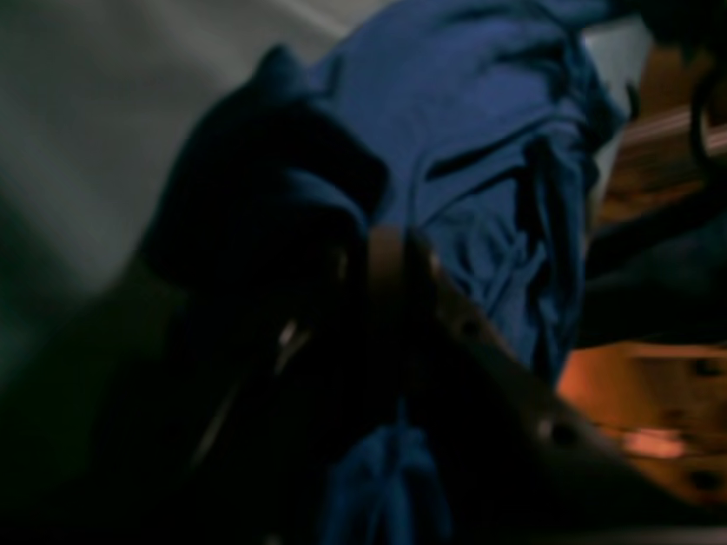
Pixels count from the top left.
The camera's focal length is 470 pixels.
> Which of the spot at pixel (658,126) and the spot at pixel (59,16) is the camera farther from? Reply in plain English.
Of the spot at pixel (658,126) and the spot at pixel (59,16), the one farther from the camera is the spot at pixel (658,126).
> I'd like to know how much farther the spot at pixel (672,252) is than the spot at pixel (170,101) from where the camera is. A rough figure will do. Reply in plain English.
How much farther the spot at pixel (672,252) is than the spot at pixel (170,101) from the camera: 66cm.
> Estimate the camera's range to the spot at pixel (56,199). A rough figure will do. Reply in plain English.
The camera sees the spot at pixel (56,199) at a depth of 15cm.
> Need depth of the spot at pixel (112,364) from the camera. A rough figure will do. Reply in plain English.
The estimated depth of the spot at pixel (112,364) from the camera is 15cm.
